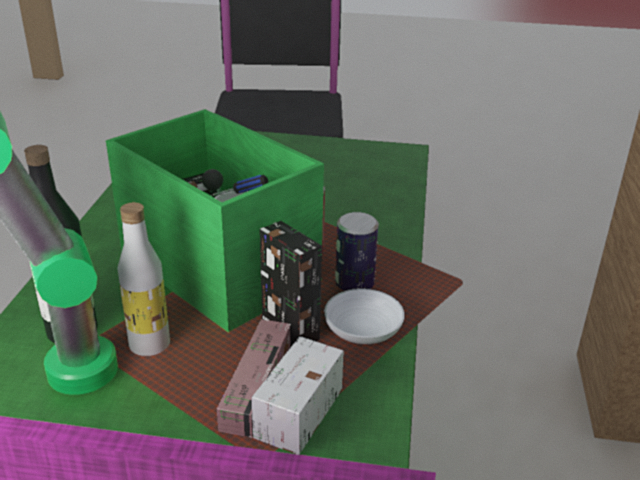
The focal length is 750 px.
Q1. Measure the screwdriver near (247, 185) to the box near (291, 280), straight line. [centimeters] Number only.
A1. 18.0

Q2. Length of the straight line joining the can near (356, 251) and the spot at pixel (145, 276), in centimeters? Number only.
A2. 34.0

Q3. Give me the range from the camera to the ball near (212, 179). [centimeters] Number only.
A3. 123.2

